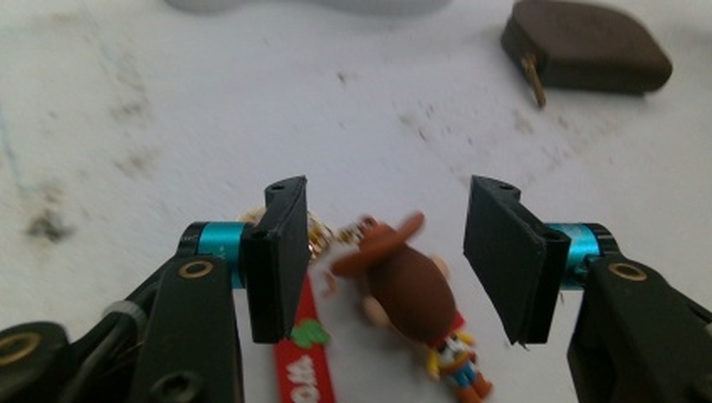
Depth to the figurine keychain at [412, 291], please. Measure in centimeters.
around 13.1 centimeters
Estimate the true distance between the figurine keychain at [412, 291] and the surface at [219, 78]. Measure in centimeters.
around 16.7 centimeters
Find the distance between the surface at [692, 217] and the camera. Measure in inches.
around 8.0 inches
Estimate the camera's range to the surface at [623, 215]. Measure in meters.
around 0.196 meters
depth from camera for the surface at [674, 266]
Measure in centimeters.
around 18.2 centimeters
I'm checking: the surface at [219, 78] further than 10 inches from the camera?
no
